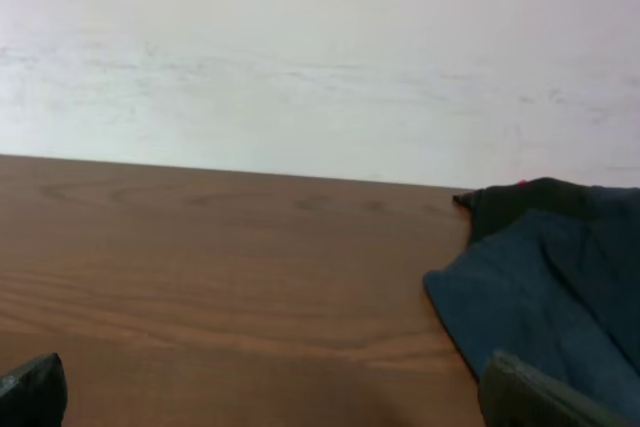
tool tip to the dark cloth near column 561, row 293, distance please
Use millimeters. 369
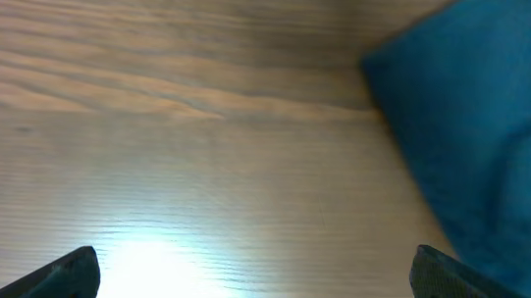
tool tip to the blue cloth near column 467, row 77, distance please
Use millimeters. 284
